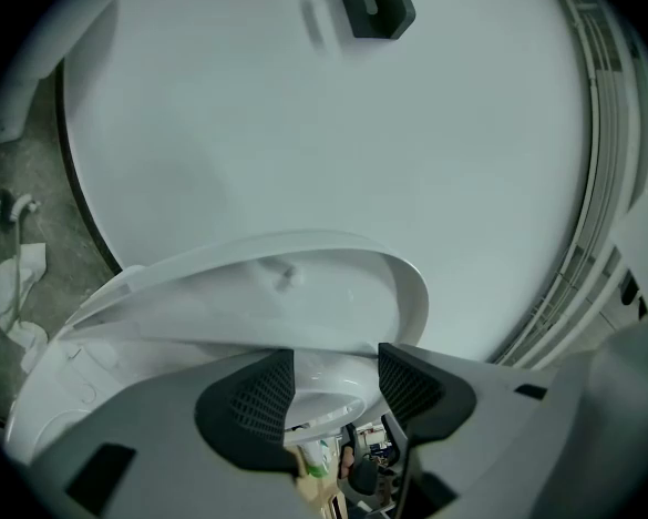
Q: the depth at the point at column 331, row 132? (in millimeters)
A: 229 millimeters
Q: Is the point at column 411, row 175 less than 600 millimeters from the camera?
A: Yes
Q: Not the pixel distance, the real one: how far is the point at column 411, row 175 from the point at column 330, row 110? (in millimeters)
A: 183 millimeters
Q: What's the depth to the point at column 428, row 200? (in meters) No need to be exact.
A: 0.30 meters
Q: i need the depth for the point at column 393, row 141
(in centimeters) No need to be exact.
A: 25 centimeters
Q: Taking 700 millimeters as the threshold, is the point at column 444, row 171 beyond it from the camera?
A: No
